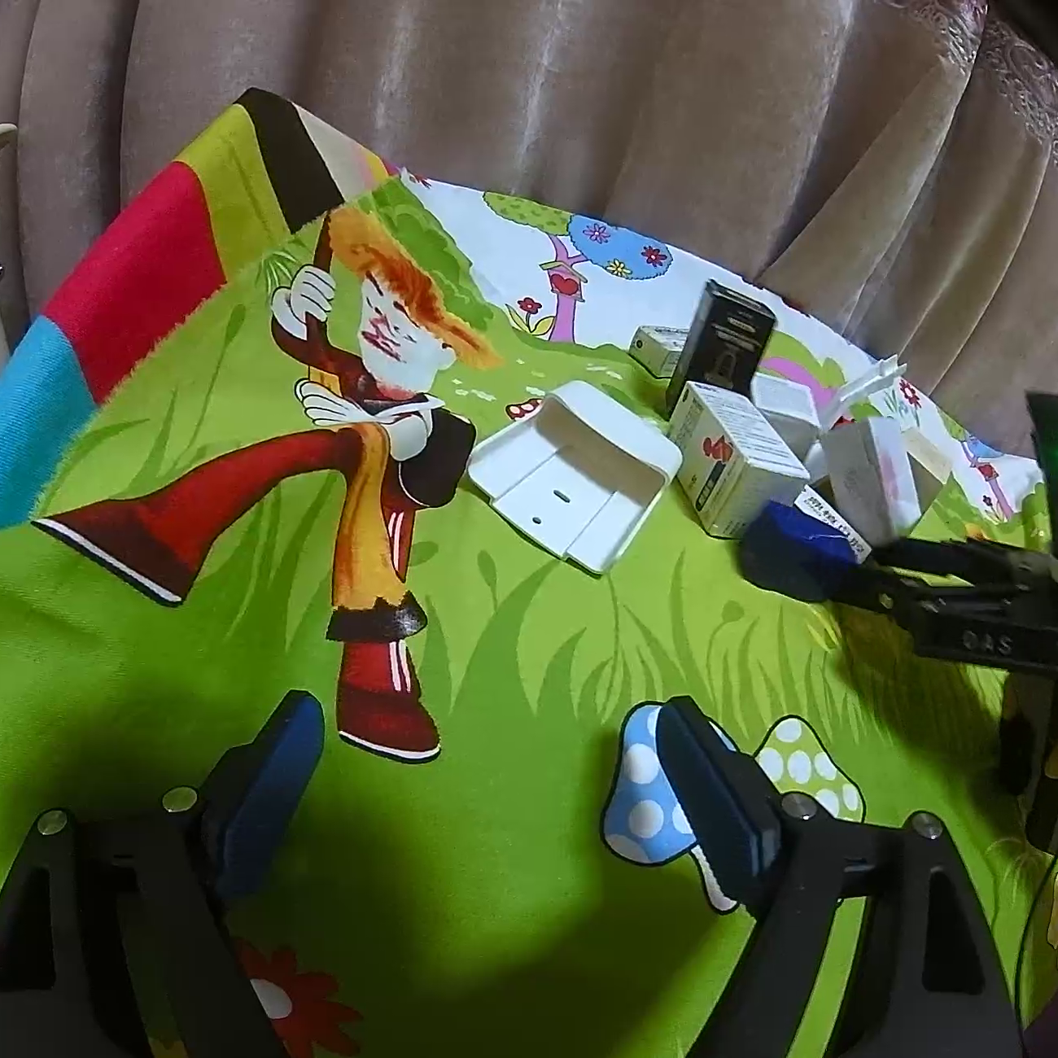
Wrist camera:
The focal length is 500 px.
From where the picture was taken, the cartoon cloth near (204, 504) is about 3.9 inches away.
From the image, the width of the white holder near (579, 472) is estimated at 2.6 inches.
